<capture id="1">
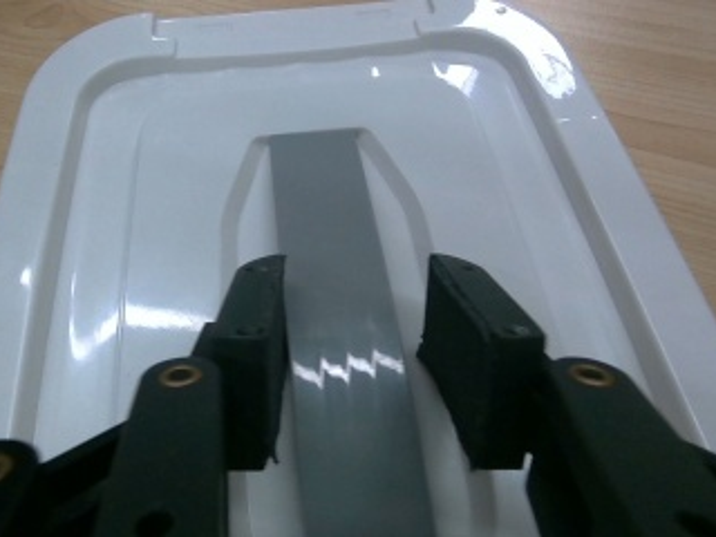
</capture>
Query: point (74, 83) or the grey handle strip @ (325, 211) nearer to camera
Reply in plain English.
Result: Should be the grey handle strip @ (325, 211).
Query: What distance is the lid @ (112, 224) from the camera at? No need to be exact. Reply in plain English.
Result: I'd say 0.12 m.
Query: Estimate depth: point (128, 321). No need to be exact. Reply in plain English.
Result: 0.11 m, roughly.
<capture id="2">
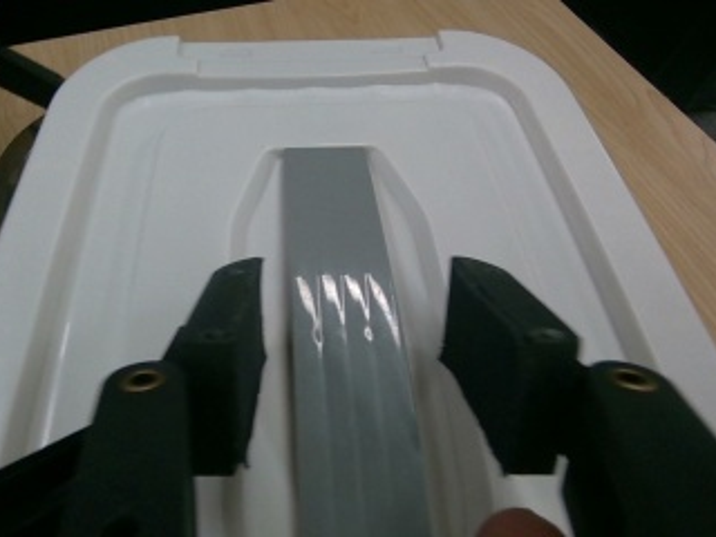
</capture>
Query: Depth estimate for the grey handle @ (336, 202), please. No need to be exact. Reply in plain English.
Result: I'd say 0.13 m.
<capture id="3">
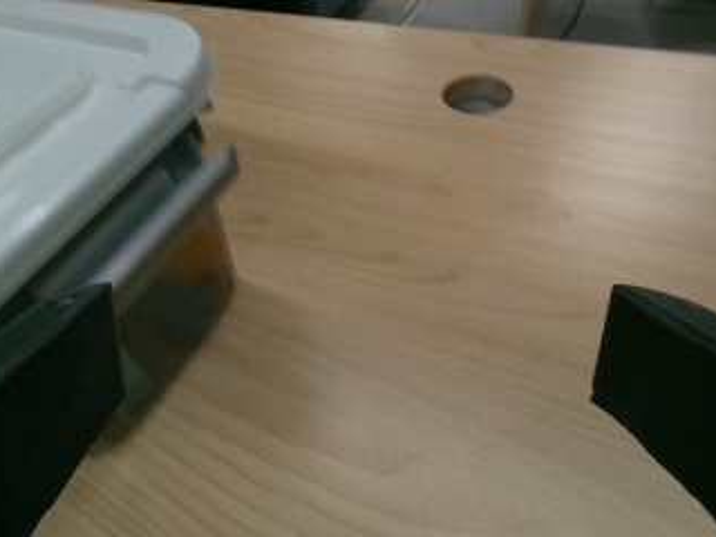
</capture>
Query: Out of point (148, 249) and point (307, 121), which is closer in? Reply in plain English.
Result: Point (148, 249).
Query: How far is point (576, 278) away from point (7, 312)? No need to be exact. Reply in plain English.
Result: I get 0.24 m.
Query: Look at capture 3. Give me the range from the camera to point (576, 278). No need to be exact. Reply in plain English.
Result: Around 0.25 m.
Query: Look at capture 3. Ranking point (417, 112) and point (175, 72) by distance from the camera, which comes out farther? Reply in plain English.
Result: I think point (417, 112).
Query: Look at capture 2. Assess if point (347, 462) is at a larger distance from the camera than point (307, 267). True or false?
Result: False
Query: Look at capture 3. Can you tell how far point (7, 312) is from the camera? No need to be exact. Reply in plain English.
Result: 0.12 m from the camera.
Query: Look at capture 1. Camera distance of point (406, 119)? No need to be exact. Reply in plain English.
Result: Roughly 0.15 m.
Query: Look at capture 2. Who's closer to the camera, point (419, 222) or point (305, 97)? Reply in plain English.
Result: Should be point (419, 222).
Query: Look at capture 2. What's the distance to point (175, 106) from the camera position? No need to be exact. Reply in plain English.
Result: About 0.17 m from the camera.
